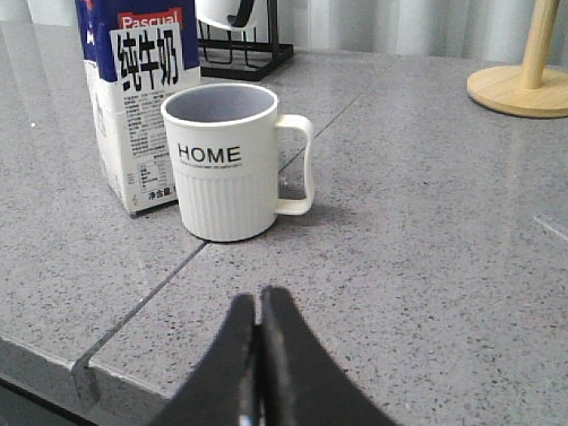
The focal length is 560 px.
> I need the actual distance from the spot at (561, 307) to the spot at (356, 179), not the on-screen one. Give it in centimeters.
Roughly 19.3 centimetres in a straight line.
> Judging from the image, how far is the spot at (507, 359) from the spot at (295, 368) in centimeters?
About 26.1 centimetres apart.
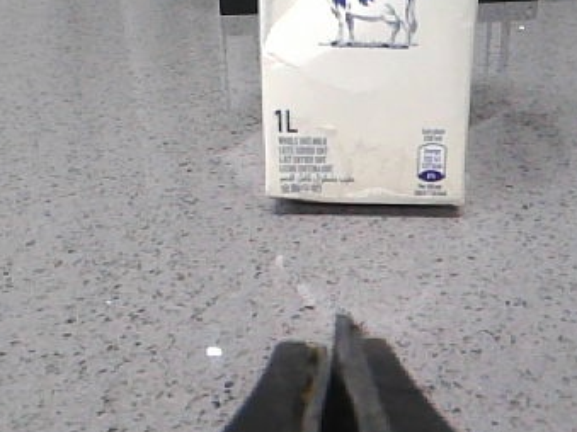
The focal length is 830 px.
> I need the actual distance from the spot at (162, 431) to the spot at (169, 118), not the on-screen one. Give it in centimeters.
Roughly 22.0 centimetres in a straight line.
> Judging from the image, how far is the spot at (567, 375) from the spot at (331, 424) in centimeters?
About 13.6 centimetres apart.
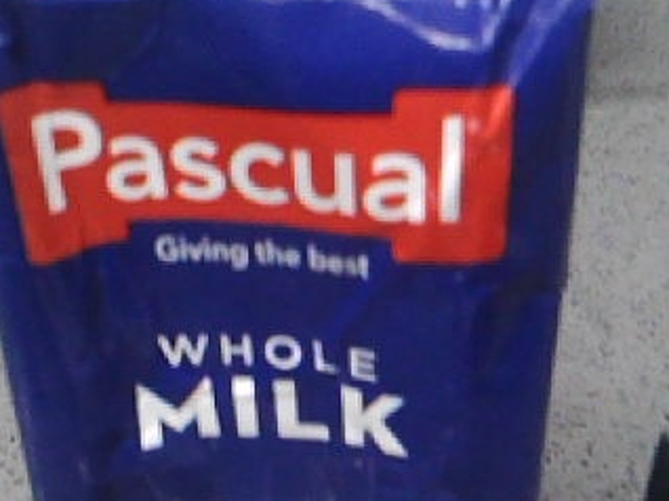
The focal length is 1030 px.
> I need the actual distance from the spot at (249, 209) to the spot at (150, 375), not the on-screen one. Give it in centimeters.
Roughly 2.8 centimetres in a straight line.
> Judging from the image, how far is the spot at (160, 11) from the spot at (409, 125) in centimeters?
About 2.7 centimetres apart.
